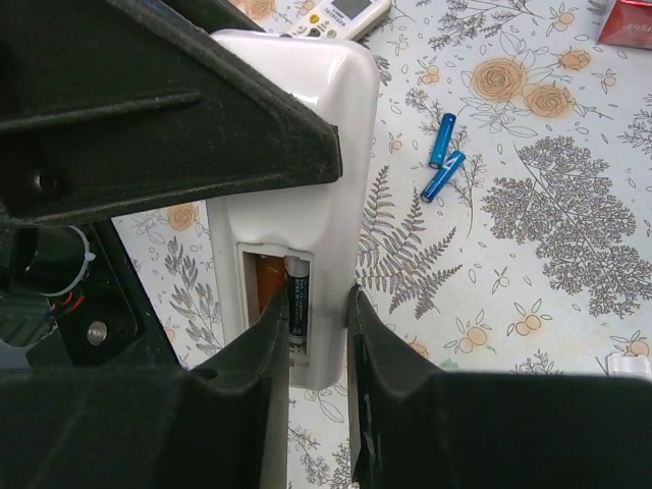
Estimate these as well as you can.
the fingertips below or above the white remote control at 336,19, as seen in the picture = below
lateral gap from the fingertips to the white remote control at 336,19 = right: 0.3 inches
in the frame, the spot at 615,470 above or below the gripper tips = below
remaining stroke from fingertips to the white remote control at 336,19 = 11.1 inches
